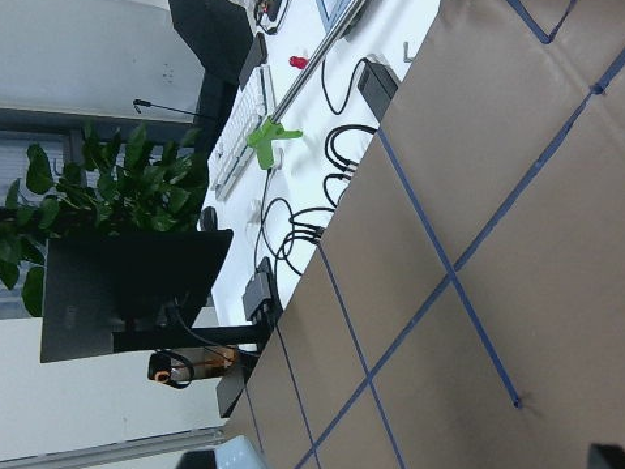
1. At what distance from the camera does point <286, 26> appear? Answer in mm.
1248
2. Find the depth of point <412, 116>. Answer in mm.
722
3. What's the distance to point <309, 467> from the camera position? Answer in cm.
100.8
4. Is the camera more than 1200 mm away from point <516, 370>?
Nope
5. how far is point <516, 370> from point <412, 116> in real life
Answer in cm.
31.9
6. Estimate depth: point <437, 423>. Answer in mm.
686
